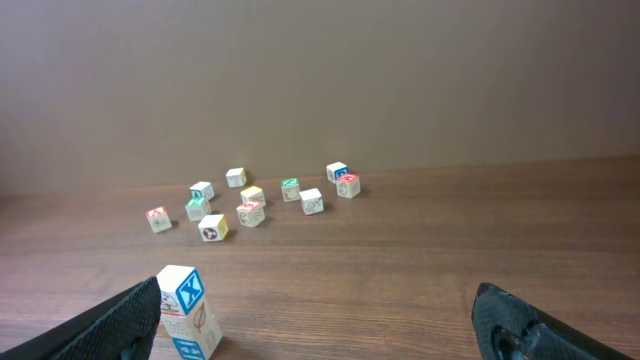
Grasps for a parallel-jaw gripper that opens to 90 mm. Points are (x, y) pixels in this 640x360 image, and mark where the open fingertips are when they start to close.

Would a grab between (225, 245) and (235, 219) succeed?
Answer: No

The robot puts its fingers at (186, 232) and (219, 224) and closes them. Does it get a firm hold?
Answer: No

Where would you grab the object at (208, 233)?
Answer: [[198, 237], [233, 228]]

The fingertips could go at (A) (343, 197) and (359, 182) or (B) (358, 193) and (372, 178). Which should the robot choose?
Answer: A

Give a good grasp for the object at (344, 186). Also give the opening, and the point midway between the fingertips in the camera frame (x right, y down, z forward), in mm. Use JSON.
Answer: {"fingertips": [[328, 193], [370, 186]], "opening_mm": 73, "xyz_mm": [56, 19, 563]}

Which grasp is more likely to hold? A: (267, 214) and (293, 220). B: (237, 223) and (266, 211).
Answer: B

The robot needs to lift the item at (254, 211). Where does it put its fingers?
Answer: [[233, 222], [270, 212]]

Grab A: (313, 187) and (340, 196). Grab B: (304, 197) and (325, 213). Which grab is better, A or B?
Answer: B

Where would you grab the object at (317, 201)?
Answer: [[297, 209], [326, 201]]

